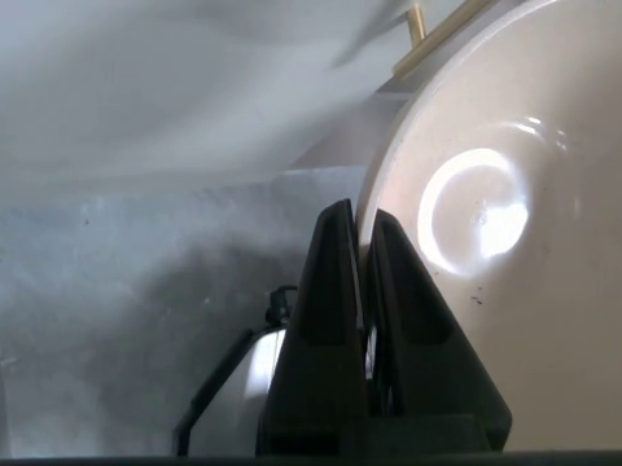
**What's the depth to the surface at 610,111?**
about 14.3cm

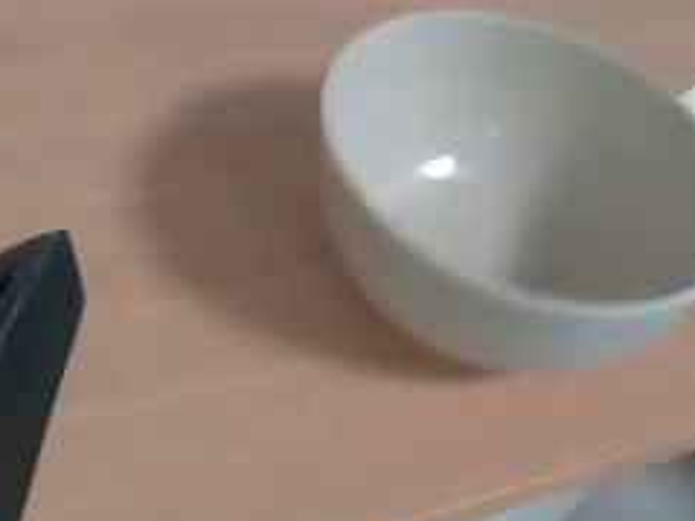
**What's the depth to the surface at 271,65?**
about 40.2cm

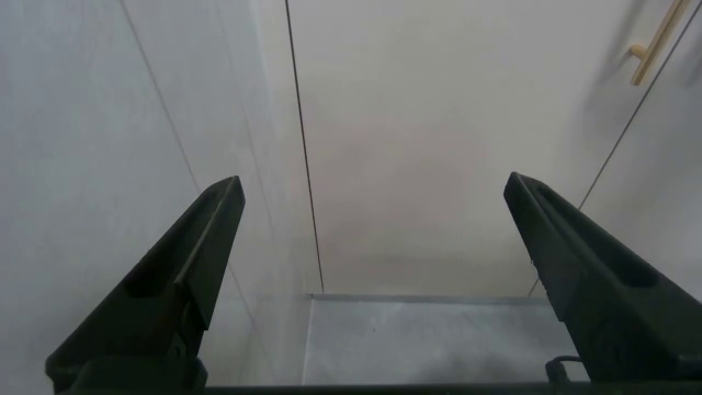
**What's the depth to the surface at 556,170?**
about 47.7cm

